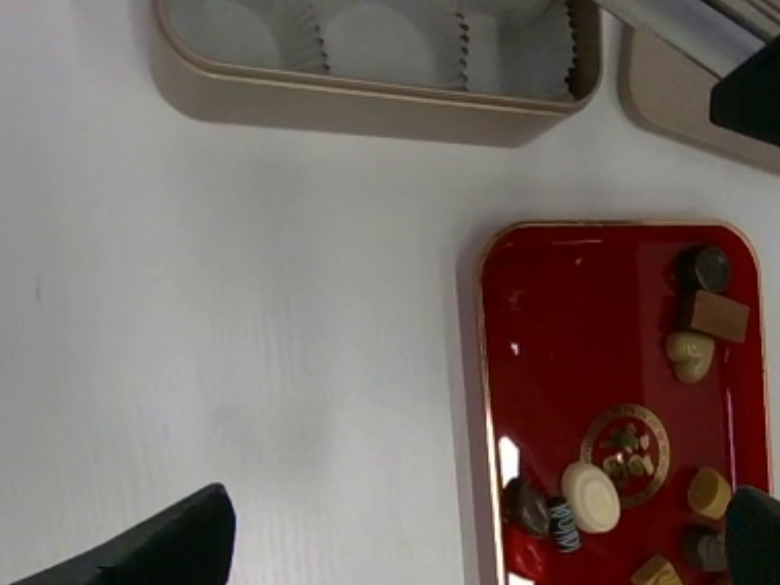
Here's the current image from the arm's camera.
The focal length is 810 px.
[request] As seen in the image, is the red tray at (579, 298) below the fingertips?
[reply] nope
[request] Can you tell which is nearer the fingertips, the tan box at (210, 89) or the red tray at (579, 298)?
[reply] the tan box
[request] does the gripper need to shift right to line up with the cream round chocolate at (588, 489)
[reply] yep
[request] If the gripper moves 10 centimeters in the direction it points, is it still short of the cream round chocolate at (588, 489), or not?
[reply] yep
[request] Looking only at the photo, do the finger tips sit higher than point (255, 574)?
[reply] yep
